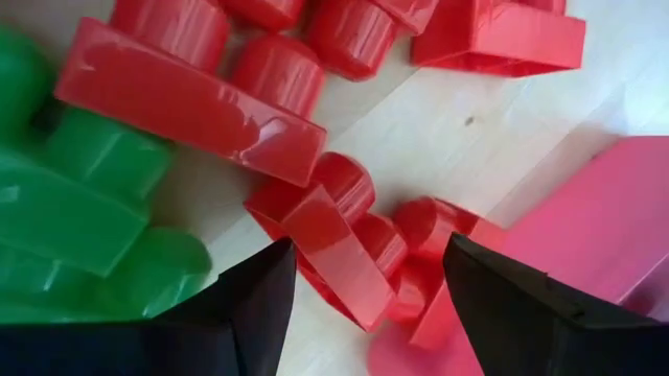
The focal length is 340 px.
I wonder if point (x=81, y=251) is further away from the camera than the red block at (x=335, y=245). (Y/N)
N
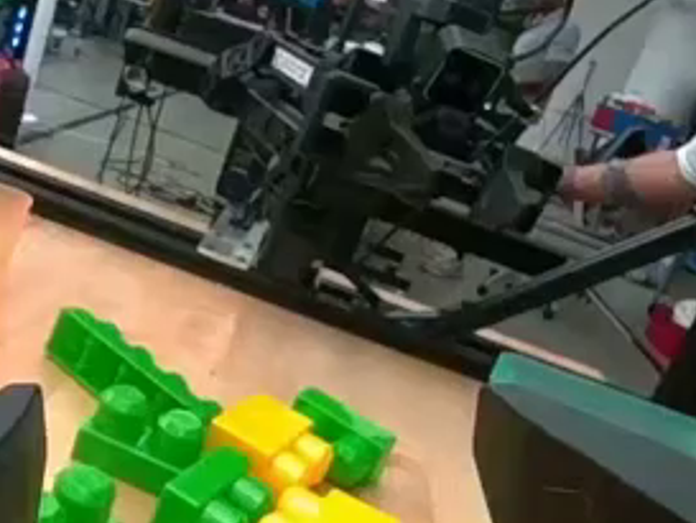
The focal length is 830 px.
I wonder if point (x=281, y=519) is further away from the camera than point (x=93, y=197). (Y/N)
N
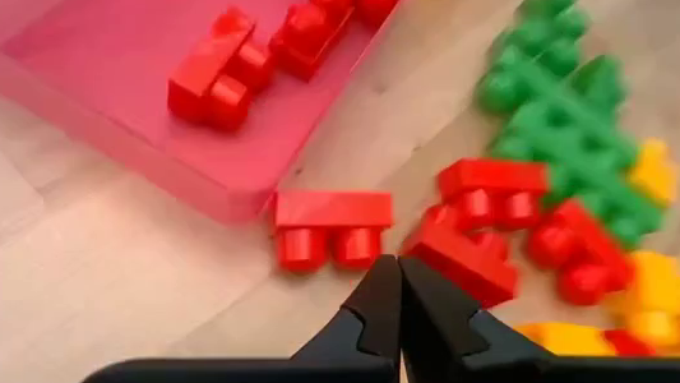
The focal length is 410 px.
I wonder if point (x=86, y=332) is further away from the camera than the red tray at (x=133, y=101). (Y/N)
N
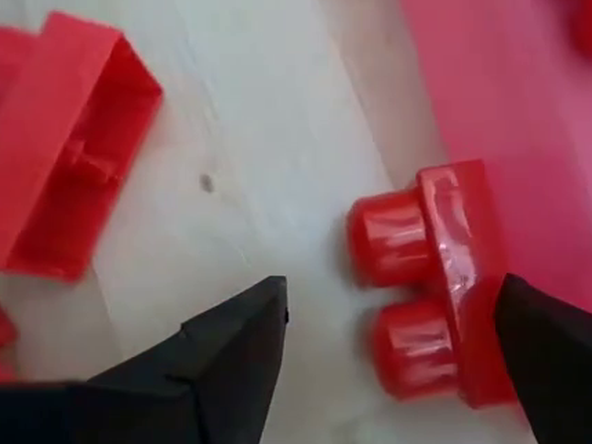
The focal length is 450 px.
I wonder if the table at (x=268, y=130) is further away from the camera than point (x=50, y=117). (Y/N)
Y
